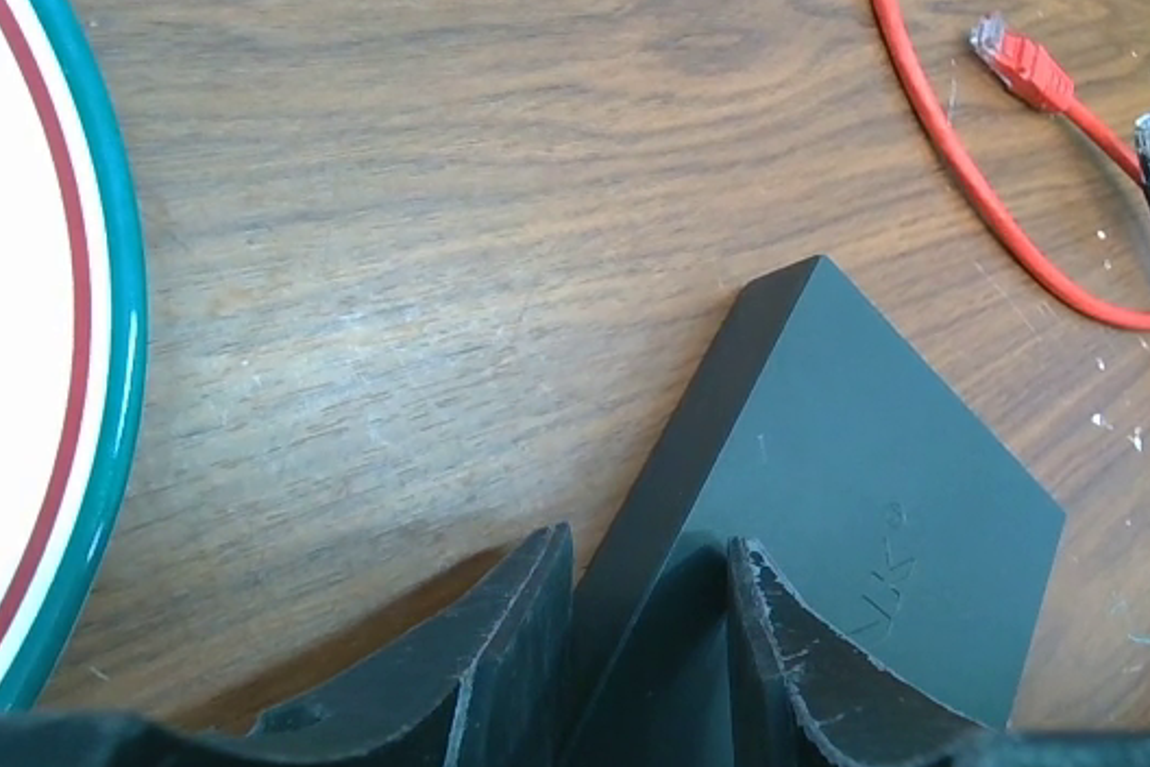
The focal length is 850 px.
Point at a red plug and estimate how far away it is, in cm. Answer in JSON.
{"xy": [1013, 57], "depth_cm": 26.5}
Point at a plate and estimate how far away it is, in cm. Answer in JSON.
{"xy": [64, 256], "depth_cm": 10.3}
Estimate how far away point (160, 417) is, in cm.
12.6
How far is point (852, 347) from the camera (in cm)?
17.7
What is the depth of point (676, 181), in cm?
18.9
